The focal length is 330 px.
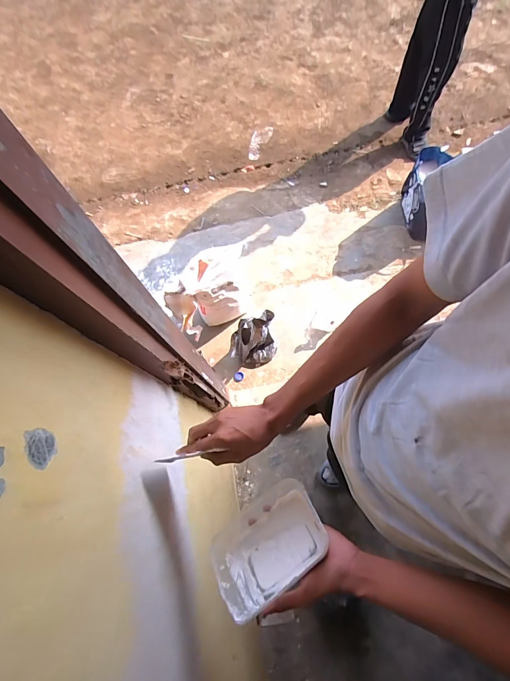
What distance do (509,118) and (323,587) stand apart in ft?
8.72

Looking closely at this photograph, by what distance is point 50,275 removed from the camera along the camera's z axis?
0.31 meters

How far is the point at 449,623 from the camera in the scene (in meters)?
0.36

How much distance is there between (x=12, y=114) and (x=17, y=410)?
8.419 ft

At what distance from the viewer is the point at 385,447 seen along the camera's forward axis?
0.39 meters

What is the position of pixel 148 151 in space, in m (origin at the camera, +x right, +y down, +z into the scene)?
(-0.622, -1.106, 1.944)

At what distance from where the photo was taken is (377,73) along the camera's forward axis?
6.652 feet

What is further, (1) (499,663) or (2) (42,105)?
(2) (42,105)

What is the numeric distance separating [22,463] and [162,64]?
2581mm

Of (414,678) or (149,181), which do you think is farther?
(149,181)

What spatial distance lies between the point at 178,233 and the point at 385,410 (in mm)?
1641

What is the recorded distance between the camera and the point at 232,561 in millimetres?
509

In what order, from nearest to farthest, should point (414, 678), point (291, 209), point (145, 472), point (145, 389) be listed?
point (145, 472), point (145, 389), point (414, 678), point (291, 209)

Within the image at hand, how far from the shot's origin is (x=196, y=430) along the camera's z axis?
49.8 centimetres

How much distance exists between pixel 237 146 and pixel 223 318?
1.07 metres

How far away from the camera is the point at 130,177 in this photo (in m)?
1.92

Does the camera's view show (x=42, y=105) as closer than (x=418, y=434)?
No

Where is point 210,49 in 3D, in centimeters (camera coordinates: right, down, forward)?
(-27.5, -180.2, 206.2)

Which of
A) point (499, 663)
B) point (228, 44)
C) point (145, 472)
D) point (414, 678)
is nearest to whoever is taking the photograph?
point (499, 663)

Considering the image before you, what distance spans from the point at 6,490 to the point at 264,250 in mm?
1579

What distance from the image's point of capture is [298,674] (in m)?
1.13

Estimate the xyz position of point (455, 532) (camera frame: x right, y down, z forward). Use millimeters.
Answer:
(195, 187, 324)

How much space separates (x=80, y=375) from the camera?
370 millimetres
